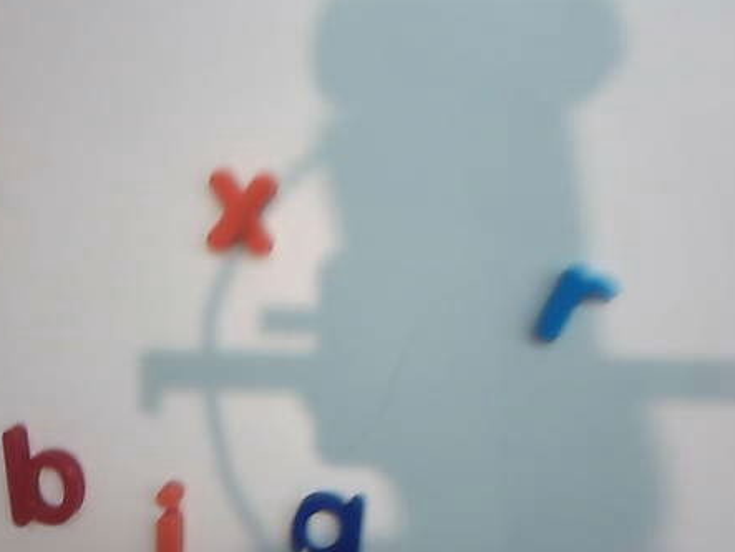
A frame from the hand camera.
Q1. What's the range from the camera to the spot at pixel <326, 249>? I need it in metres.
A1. 0.235 metres.

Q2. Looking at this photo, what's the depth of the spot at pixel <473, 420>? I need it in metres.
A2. 0.237 metres.

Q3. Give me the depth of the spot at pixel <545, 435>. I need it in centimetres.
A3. 23.6 centimetres.

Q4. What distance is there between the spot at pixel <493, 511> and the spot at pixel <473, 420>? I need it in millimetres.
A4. 31 millimetres.

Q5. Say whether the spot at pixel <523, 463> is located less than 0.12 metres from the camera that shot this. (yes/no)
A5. No.

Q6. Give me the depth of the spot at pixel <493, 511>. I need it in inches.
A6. 9.4 inches.

